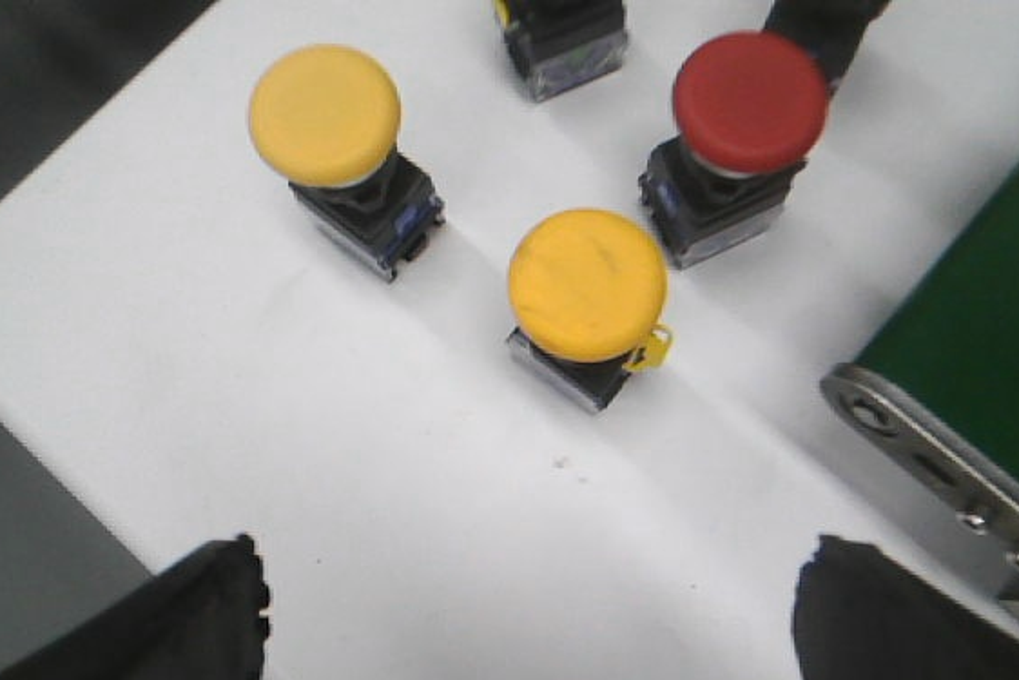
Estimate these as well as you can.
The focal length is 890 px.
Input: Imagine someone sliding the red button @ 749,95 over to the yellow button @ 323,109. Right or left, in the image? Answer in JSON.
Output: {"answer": "left"}
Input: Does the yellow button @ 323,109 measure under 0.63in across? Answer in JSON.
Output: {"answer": false}
